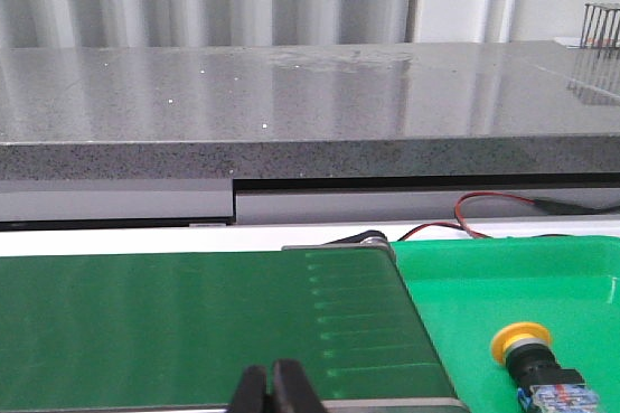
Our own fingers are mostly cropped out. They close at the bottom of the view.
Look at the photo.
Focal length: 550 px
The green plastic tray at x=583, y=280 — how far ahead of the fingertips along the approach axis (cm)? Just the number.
33.7
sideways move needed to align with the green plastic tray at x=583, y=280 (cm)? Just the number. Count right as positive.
26.3
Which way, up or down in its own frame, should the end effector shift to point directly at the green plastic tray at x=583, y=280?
down
